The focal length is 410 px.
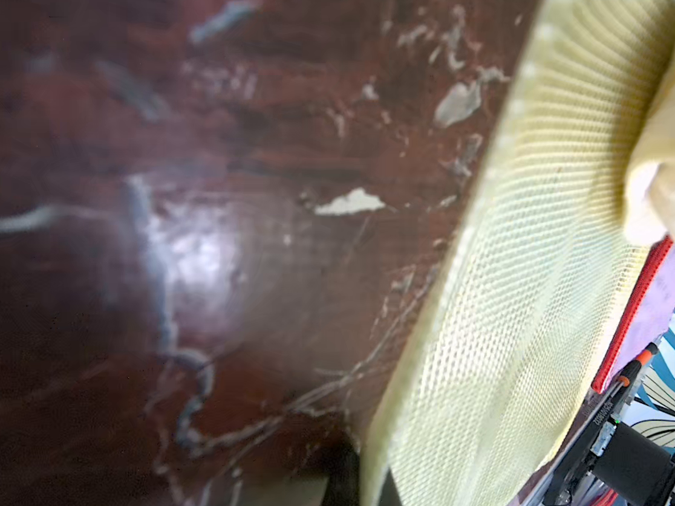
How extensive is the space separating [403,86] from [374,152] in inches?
0.42

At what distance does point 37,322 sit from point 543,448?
0.264 metres

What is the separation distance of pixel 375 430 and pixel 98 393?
0.065 metres

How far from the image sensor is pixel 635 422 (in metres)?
0.726

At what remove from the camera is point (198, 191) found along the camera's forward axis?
48mm

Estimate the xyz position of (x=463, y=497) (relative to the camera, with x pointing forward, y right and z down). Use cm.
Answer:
(16.6, 5.1, 9.1)

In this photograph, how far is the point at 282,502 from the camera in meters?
0.089

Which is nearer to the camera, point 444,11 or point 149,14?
point 149,14

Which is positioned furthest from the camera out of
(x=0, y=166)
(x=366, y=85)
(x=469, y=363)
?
(x=469, y=363)

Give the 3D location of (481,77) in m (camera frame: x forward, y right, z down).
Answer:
(0.072, 0.027, -0.030)

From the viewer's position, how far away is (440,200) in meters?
0.080

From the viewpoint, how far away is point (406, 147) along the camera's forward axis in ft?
0.221

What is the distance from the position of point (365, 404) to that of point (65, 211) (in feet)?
0.237

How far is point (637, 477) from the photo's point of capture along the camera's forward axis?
40.0cm

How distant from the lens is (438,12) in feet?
0.195

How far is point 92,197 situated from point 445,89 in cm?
5.4

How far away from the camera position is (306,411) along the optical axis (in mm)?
80

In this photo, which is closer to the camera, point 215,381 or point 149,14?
point 149,14

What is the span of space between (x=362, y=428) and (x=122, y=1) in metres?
0.089

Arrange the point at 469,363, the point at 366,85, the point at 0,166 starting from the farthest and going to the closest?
the point at 469,363 → the point at 366,85 → the point at 0,166

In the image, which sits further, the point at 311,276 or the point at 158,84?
the point at 311,276

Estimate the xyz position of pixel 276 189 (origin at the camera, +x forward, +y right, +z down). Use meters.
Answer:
(0.055, -0.008, -0.008)

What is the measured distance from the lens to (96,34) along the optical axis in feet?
0.118
